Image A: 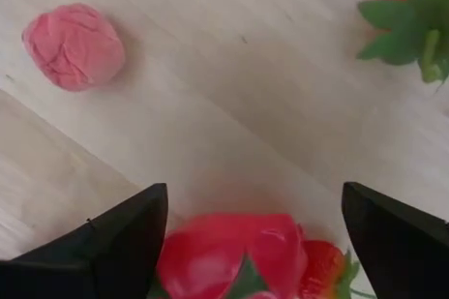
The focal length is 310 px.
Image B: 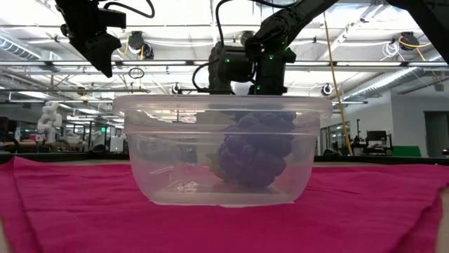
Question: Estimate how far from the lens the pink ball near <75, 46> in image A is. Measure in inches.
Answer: Roughly 3.8 in.

